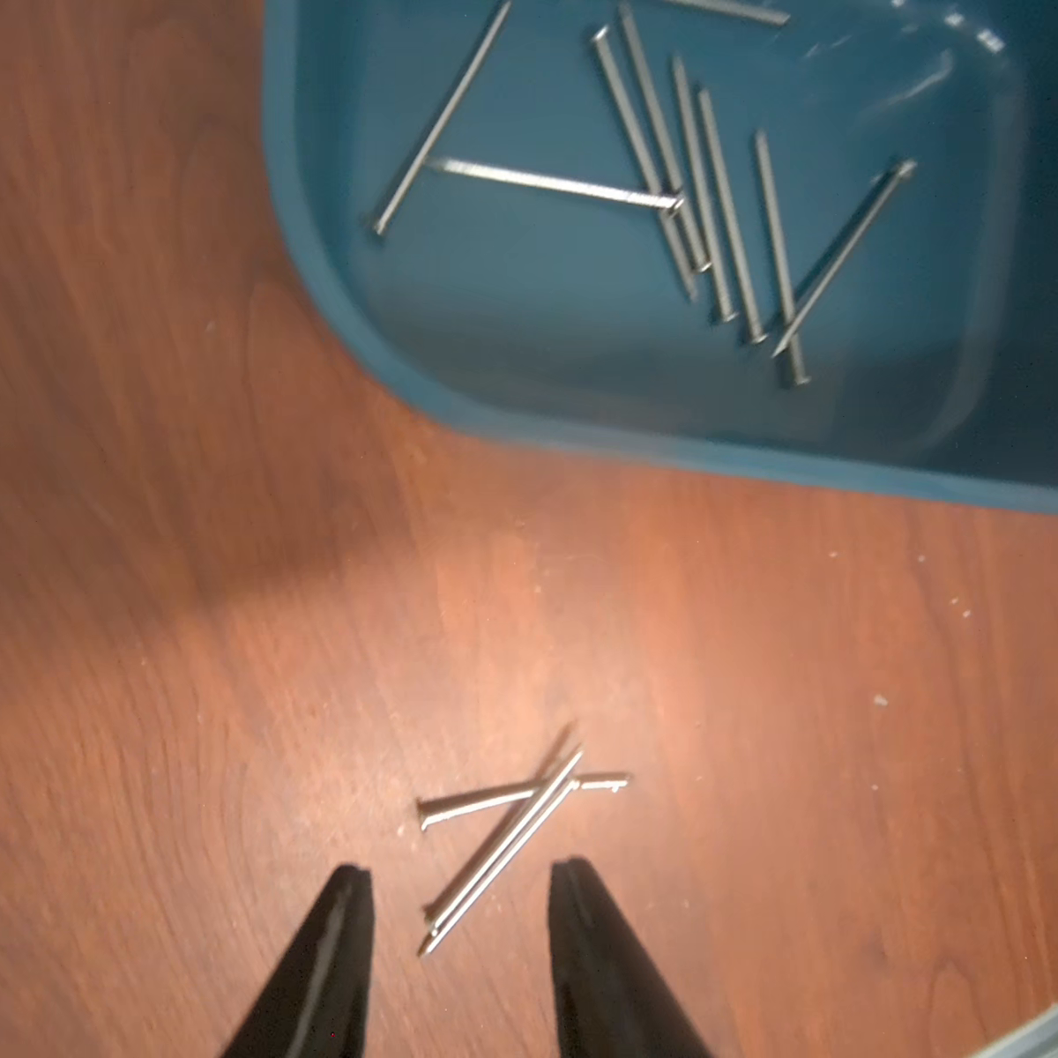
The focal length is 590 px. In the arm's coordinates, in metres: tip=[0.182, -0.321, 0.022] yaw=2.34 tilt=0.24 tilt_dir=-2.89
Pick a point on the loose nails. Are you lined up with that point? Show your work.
Loose nails: pixel (514, 840)
Spot straight below the gripper: (434, 620)
Gap right in the picture ≈ 0.026 m
Gap up in the picture ≈ -0.077 m
Picture right, in the arm's axes = (cos(yaw), sin(yaw)) = (cos(2.34), sin(2.34)) = (-0.696, 0.718)
Picture up, in the arm's axes = (-sin(yaw), cos(yaw)) = (-0.718, -0.696)
Move = gap right * picture right + gap up * picture up = 0.026 * (-0.696, 0.718) + (-0.077) * (-0.718, -0.696) = (0.037, 0.072) m
New position = tip + move = (0.182, -0.321) + (0.037, 0.072) = (0.219, -0.249) m
Distance to move = sqrt(0.037^2 + 0.072^2) = 0.081 m
Lined up (within 0.02 m)? 0.081 >= 0.02, so no
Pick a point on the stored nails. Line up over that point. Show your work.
Stored nails: pixel (726, 202)
Spot straight below the gripper: (434, 620)
Gap right in the picture ≈ 0.101 m
Gap up in the picture ≈ 0.121 m
Picture right, in the arm's axes = (cos(yaw), sin(yaw)) = (cos(2.34), sin(2.34)) = (-0.696, 0.718)
Picture up, in the arm's axes = (-sin(yaw), cos(yaw)) = (-0.718, -0.696)
Move = gap right * picture right + gap up * picture up = 0.101 * (-0.696, 0.718) + 0.121 * (-0.718, -0.696) = (-0.157, -0.012) m
New position = tip + move = (0.182, -0.321) + (-0.157, -0.012) = (0.025, -0.333) m
Distance to move = sqrt((-0.157)^2 + (-0.012)^2) = 0.157 m
Lined up before the move (within 0.02 m)? 0.157 >= 0.02, so no
